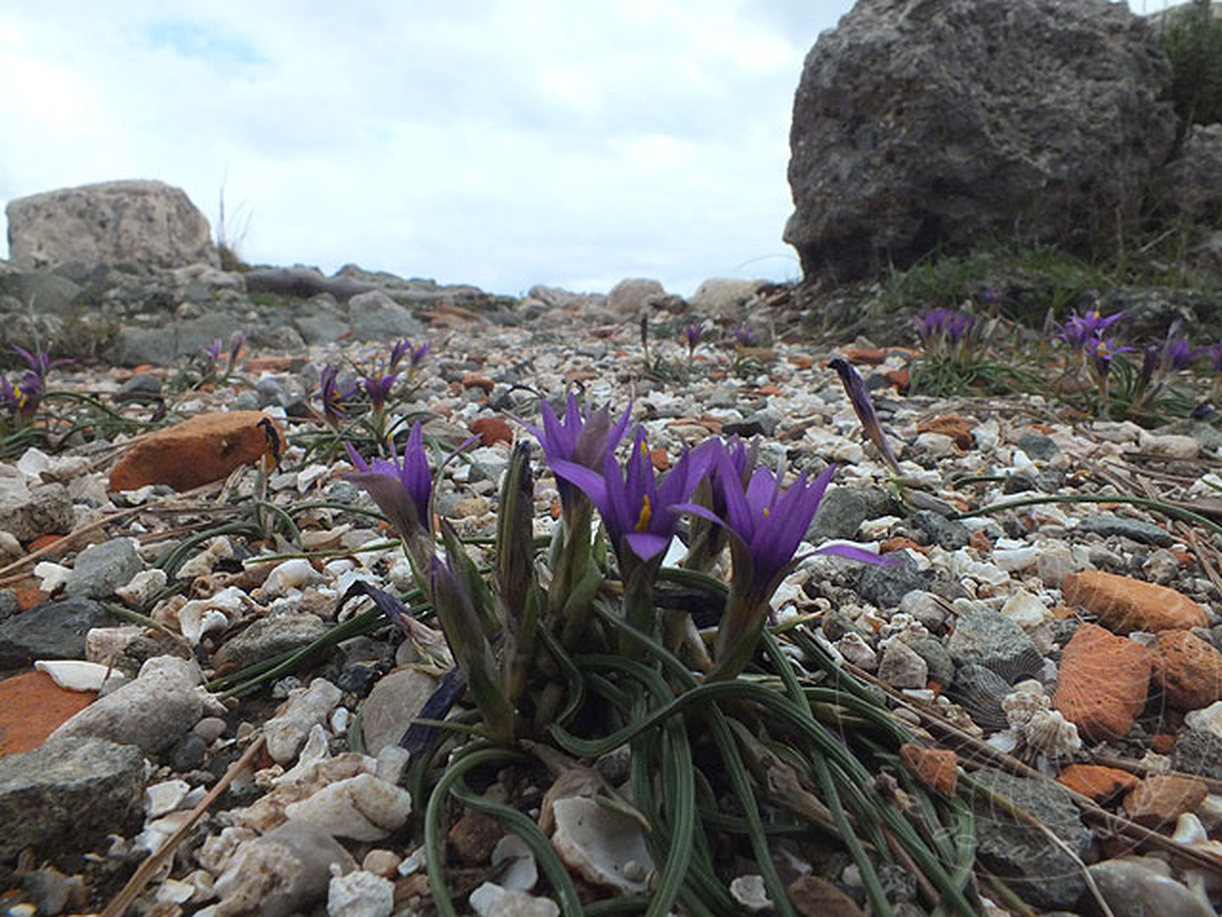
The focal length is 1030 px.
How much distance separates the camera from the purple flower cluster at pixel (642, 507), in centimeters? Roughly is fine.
approx. 15 cm
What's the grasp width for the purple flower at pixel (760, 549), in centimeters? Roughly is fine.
approx. 3 cm
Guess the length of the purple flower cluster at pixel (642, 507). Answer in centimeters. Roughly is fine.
approx. 8 cm
